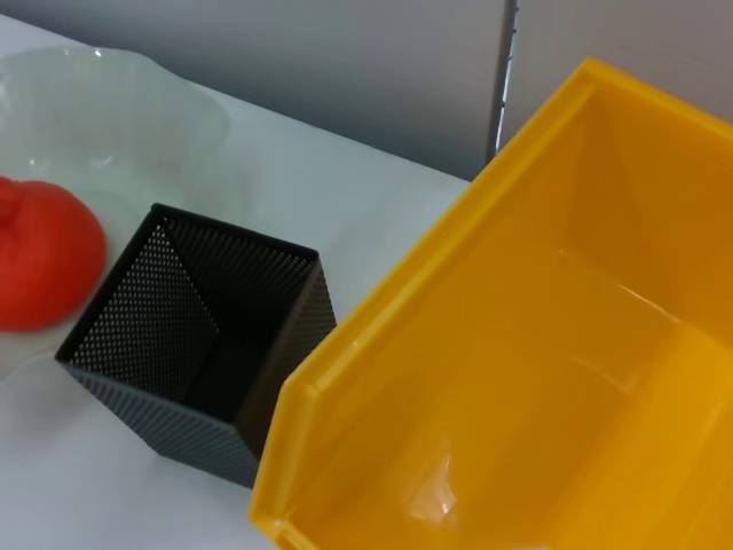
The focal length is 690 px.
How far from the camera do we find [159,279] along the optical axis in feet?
0.938

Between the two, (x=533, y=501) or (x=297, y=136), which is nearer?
(x=533, y=501)

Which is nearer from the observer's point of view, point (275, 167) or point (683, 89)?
point (683, 89)

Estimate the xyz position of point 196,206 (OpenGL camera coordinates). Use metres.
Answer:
(-0.097, 0.038, -0.380)

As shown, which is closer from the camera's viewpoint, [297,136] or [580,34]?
[580,34]

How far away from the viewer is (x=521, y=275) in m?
0.340

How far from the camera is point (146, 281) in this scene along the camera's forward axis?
0.278m

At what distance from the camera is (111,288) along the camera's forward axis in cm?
25.8

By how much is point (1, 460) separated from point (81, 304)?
8.5cm

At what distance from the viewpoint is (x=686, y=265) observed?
326 millimetres

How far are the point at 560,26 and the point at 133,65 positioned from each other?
0.235 metres

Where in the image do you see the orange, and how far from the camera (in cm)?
(40, 268), 34.2 cm

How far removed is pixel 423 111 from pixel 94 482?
269 millimetres

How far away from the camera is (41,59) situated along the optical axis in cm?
40.0

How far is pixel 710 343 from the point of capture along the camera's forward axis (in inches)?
13.60

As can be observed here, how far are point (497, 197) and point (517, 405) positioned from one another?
4.74 inches

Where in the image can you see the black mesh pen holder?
(189, 344)

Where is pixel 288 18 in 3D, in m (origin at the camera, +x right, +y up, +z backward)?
(-0.050, 0.149, -0.403)

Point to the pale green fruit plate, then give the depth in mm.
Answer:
(103,103), 408 mm

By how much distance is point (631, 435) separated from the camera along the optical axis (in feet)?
1.064
